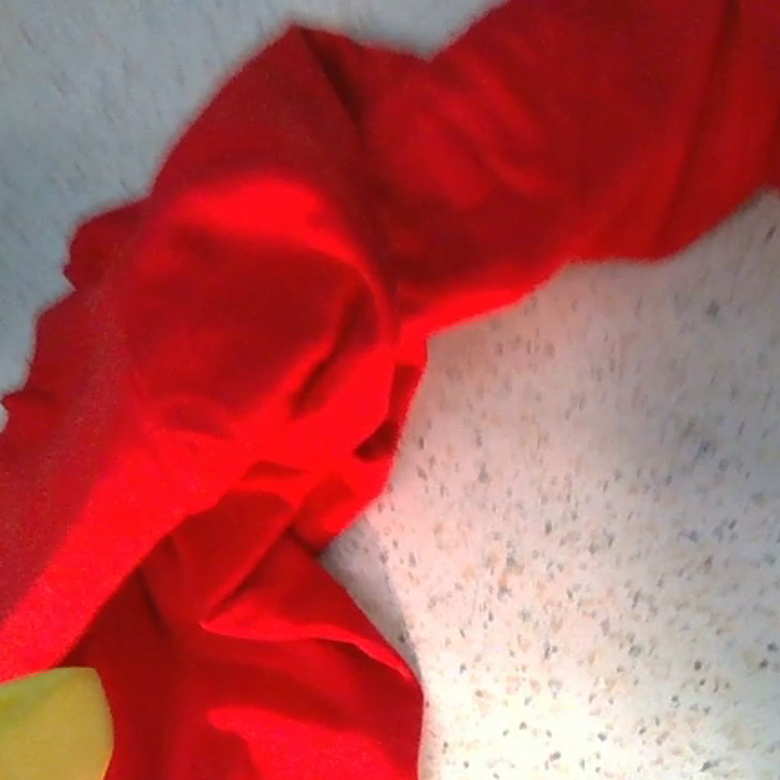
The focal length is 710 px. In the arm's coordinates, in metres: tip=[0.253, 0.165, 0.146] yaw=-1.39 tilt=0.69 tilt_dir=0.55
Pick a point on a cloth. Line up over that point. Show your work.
Cloth: pixel (362, 198)
Where the gripper would land: (566, 624)
Error right in the image ≈ -0.044 m
Error up in the image ≈ 0.119 m
Image right, in the arm's axes = (cos(yaw), sin(yaw)) = (cos(-1.39), sin(-1.39)) = (0.180, -0.984)
Image up, in the arm's axes = (-sin(yaw), cos(yaw)) = (0.984, 0.180)
Move = error right × image right + error up × image up = -0.044 × (0.180, -0.984) + 0.119 × (0.984, 0.180) = (0.109, 0.065) m
Goal = tip + move = (0.253, 0.165) + (0.109, 0.065) = (0.362, 0.230) m
Distance to move = √(0.109² + 0.065²) = 0.127 m
Lined up before the move (within 0.02 m)? 0.127 ≥ 0.02, so no
